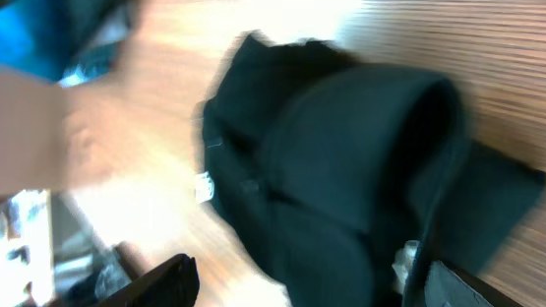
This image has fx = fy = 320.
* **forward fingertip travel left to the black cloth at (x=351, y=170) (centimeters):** 5.2
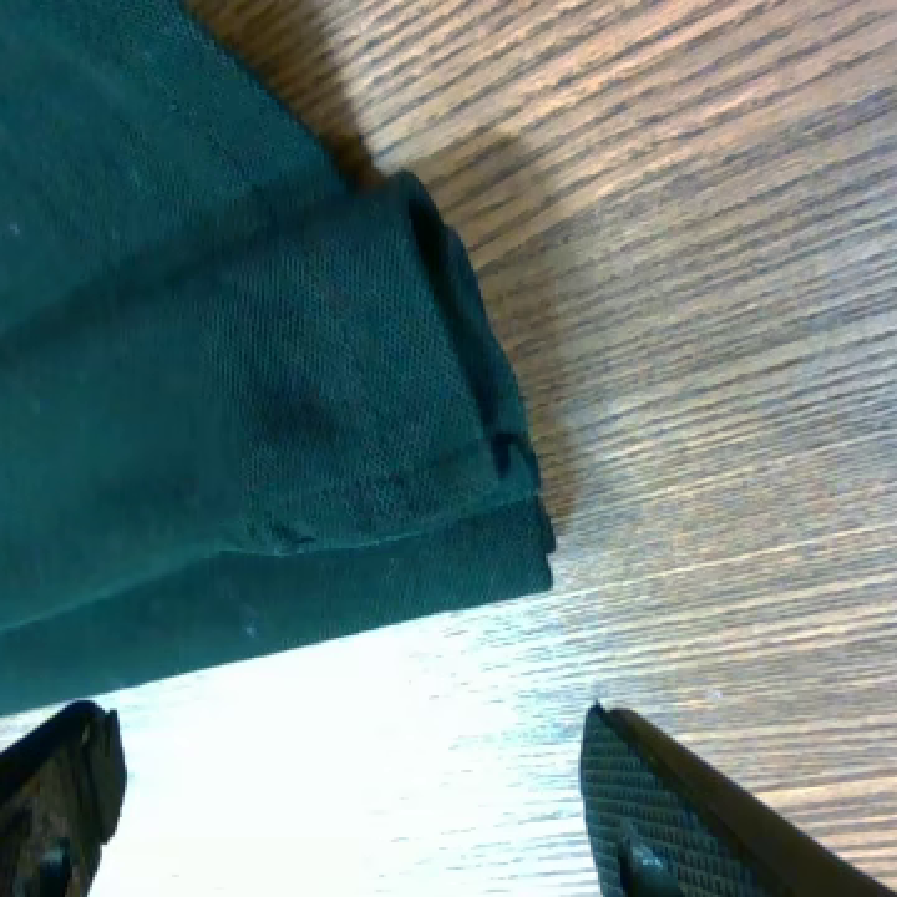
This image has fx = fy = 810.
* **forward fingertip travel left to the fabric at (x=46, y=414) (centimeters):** 8.5
